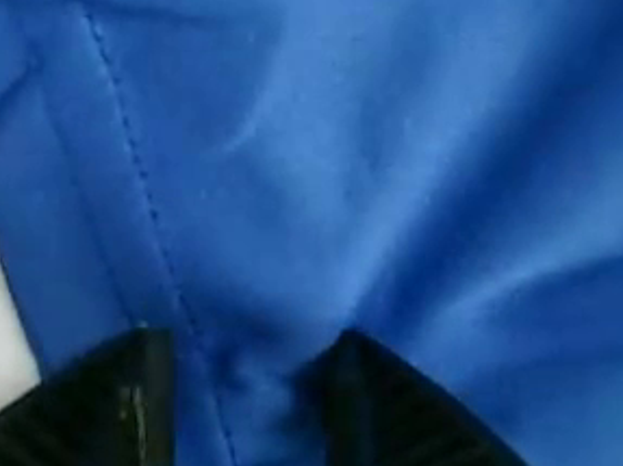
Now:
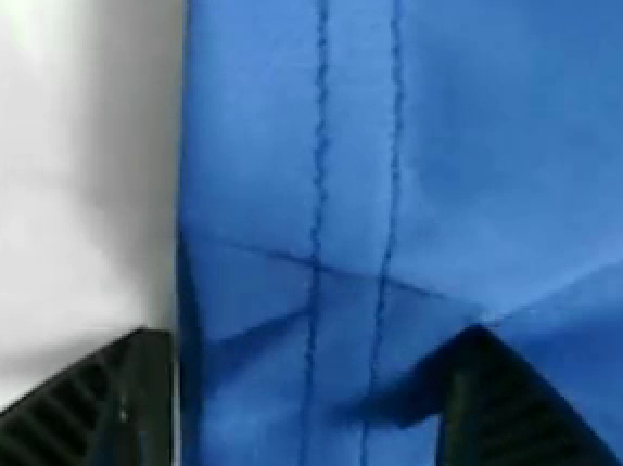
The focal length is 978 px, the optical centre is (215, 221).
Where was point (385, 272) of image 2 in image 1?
out of view
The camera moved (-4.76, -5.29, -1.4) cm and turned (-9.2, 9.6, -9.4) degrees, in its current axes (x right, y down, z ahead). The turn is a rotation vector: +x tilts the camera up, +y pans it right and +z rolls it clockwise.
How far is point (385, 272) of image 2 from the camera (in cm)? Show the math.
Same point in image 1: out of view, so can't triangulate
Depth by eye ≈ 11.2 cm
